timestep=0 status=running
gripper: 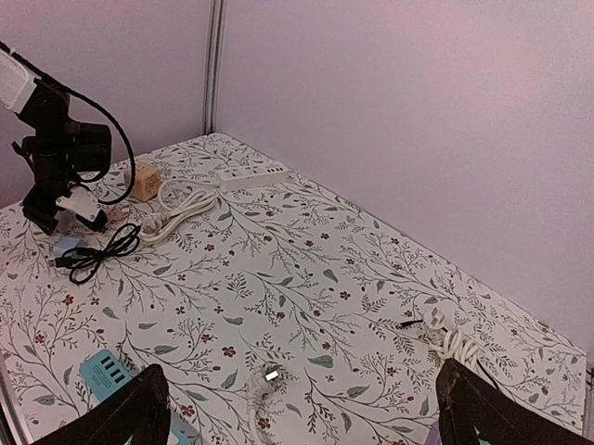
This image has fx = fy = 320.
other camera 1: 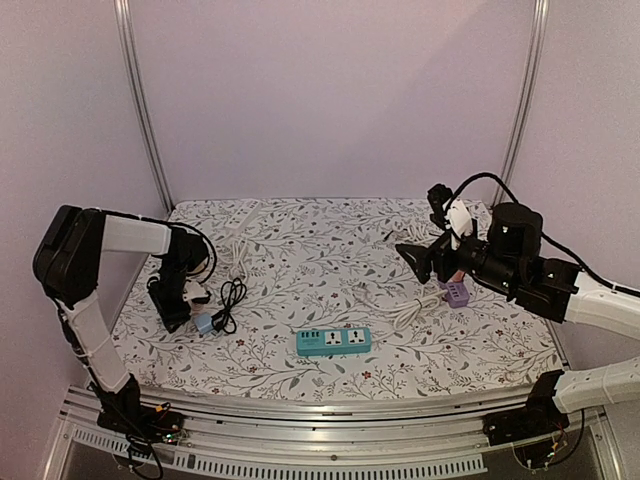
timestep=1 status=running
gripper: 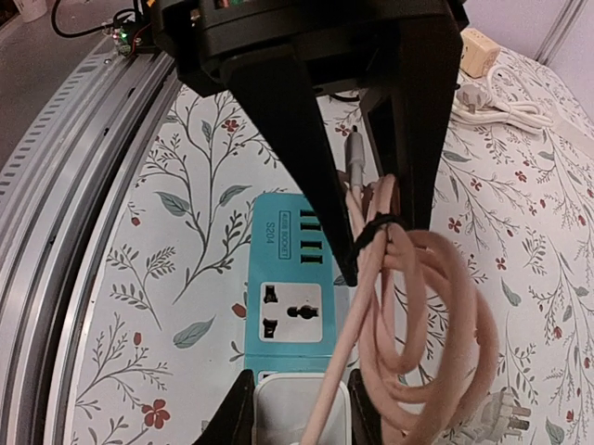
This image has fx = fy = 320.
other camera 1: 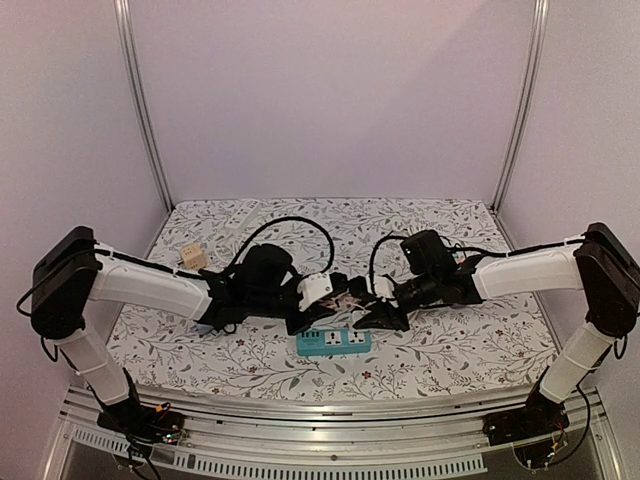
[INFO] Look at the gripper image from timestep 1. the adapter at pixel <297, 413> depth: 7.5 centimetres
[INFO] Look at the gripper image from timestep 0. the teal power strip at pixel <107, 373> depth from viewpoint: 28.3 centimetres
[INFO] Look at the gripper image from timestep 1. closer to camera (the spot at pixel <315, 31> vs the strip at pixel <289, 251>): the spot at pixel <315, 31>
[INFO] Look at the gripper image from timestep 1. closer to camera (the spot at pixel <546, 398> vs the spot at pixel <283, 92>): the spot at pixel <283, 92>
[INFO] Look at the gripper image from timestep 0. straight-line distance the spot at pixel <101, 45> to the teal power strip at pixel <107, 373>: 66.5 centimetres
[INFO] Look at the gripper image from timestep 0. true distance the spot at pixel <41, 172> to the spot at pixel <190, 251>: 27.5 centimetres
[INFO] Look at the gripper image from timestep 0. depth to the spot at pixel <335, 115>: 64.0 centimetres
